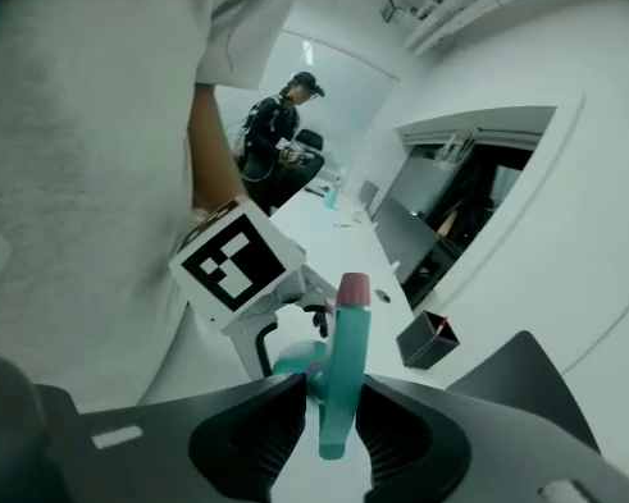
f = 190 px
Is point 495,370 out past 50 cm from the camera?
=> no
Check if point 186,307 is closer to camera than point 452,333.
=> yes
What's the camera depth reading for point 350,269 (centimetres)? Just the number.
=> 66.3
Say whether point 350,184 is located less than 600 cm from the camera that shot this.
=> yes
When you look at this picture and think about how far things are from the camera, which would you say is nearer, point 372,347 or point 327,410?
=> point 327,410
